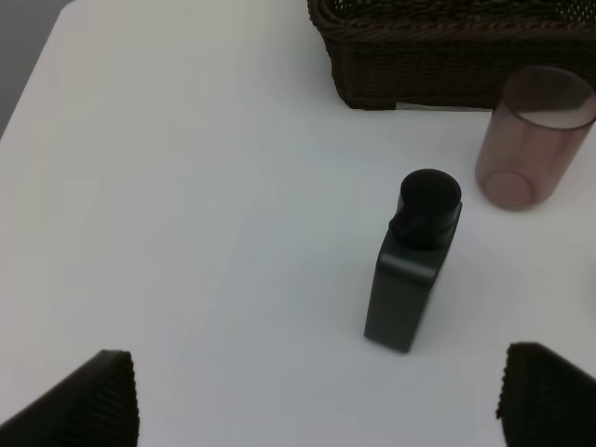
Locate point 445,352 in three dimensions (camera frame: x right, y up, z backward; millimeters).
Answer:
(96, -84, -382)

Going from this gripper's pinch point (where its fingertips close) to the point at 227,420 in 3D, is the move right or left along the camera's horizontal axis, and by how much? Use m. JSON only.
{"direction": "left", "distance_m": 0.051}

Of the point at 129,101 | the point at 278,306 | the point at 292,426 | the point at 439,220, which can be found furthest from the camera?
the point at 129,101

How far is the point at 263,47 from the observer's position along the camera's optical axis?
1.839 feet

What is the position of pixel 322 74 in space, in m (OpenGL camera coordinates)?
(0.019, 0.146, -0.540)

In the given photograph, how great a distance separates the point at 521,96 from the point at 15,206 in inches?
15.44

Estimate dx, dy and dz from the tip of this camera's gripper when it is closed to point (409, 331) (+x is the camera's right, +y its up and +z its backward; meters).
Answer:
(0.062, -0.035, -0.226)

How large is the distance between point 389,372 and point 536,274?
13.6cm

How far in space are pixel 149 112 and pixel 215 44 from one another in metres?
0.108

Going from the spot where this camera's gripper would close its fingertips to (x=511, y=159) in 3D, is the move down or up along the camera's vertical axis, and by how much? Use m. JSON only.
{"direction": "up", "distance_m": 0.078}

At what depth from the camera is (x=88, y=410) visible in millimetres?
99

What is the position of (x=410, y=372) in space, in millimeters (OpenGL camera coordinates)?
(71, -96, -374)

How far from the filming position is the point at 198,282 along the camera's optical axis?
0.412 m

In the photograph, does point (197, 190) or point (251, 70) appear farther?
point (251, 70)

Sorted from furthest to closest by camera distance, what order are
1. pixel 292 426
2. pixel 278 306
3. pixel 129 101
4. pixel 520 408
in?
pixel 129 101 > pixel 278 306 > pixel 292 426 > pixel 520 408

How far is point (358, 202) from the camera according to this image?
0.454 m

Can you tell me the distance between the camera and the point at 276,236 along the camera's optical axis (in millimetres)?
435

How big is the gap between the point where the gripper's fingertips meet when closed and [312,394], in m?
0.254

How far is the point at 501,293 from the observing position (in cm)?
40.7

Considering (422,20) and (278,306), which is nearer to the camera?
(278,306)

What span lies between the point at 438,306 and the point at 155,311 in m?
0.200

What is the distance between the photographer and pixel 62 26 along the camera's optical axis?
0.576 meters

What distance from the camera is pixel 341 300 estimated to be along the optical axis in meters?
0.404

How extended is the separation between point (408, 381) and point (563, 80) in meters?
0.234

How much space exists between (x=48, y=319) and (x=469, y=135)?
14.45 inches

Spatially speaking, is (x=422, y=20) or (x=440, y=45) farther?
(x=422, y=20)

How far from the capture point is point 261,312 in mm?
399
